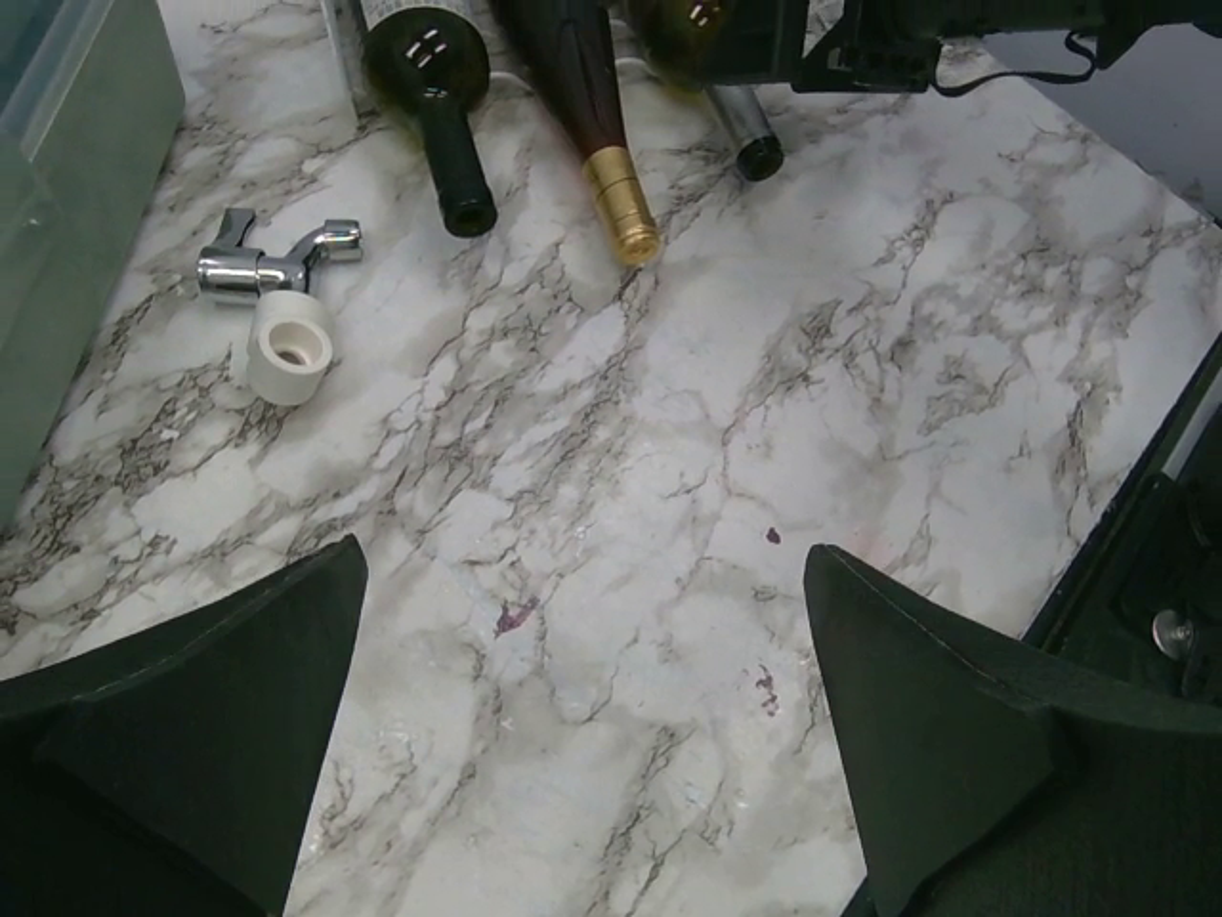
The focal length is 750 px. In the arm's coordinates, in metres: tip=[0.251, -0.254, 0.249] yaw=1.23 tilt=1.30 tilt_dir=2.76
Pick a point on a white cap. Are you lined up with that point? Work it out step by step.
White cap: pixel (291, 348)
Where the gripper would land if it went straight down: (529, 706)
Gap right in the image ≈ -0.125 m
Gap up in the image ≈ 0.159 m
Image right, in the arm's axes = (cos(yaw), sin(yaw)) = (cos(1.23), sin(1.23)) = (0.334, 0.942)
Image up, in the arm's axes = (-sin(yaw), cos(yaw)) = (-0.942, 0.334)
Move = gap right * image right + gap up * image up = -0.125 * (0.334, 0.942) + 0.159 * (-0.942, 0.334) = (-0.192, -0.065) m
Target = tip + move = (0.251, -0.254) + (-0.192, -0.065) = (0.059, -0.319) m
Length of the move = sqrt((-0.192)^2 + (-0.065)^2) = 0.203 m
Lined up (within 0.02 m)? 0.203 >= 0.02, so no
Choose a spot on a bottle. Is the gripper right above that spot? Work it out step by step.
Bottle: pixel (422, 46)
Where the gripper would land if it went straight down: (529, 706)
Gap right in the image ≈ -0.078 m
Gap up in the image ≈ 0.334 m
Image right, in the arm's axes = (cos(yaw), sin(yaw)) = (cos(1.23), sin(1.23)) = (0.334, 0.942)
Image up, in the arm's axes = (-sin(yaw), cos(yaw)) = (-0.942, 0.334)
Move = gap right * image right + gap up * image up = -0.078 * (0.334, 0.942) + 0.334 * (-0.942, 0.334) = (-0.341, 0.038) m
Target = tip + move = (0.251, -0.254) + (-0.341, 0.038) = (-0.090, -0.216) m
Length of the move = sqrt((-0.341)^2 + 0.038^2) = 0.343 m
Lined up (within 0.02 m)? 0.343 >= 0.02, so no
